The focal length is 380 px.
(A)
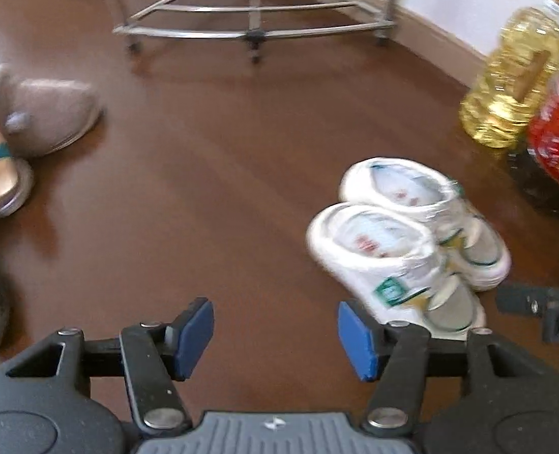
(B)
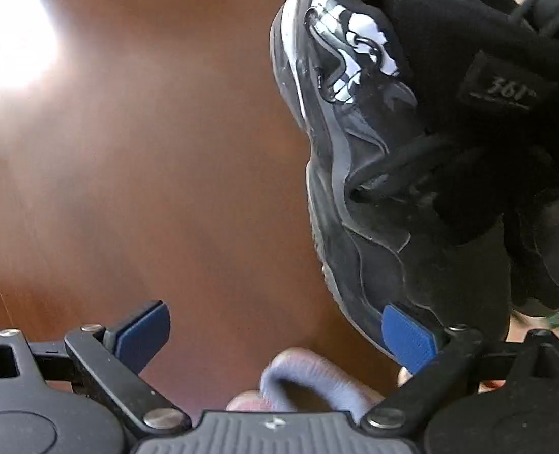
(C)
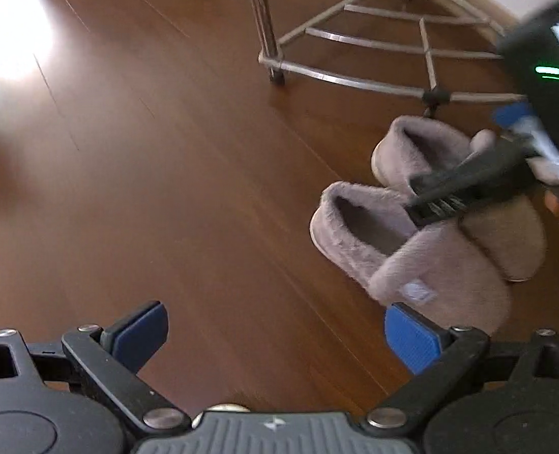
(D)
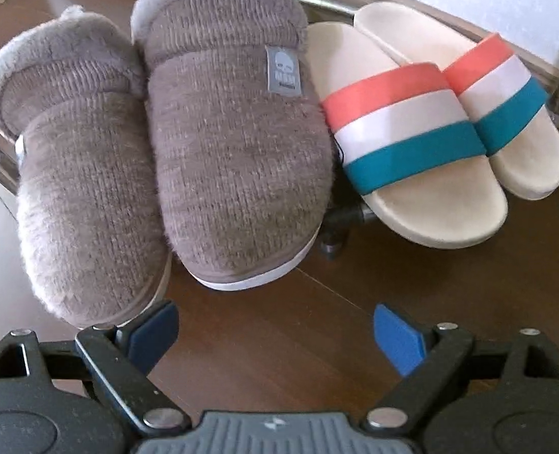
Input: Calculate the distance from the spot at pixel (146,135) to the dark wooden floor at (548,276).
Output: Approximately 359 millimeters.
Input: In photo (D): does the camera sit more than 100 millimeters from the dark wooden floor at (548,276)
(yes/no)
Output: Yes.
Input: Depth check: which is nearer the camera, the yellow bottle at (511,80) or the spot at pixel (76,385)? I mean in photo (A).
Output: The spot at pixel (76,385).
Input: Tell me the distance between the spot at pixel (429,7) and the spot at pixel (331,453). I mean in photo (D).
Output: Approximately 409 millimeters.
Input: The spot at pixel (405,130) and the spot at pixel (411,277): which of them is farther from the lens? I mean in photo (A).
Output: The spot at pixel (405,130).
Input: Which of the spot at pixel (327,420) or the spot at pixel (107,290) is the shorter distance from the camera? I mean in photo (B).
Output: The spot at pixel (327,420).
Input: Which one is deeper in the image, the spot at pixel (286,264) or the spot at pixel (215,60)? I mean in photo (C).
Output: The spot at pixel (215,60).
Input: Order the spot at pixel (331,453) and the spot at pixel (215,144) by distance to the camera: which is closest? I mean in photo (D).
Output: The spot at pixel (331,453).
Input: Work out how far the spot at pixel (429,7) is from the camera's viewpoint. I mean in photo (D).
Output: Approximately 328 millimeters.
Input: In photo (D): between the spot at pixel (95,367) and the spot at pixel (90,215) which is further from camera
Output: The spot at pixel (90,215).
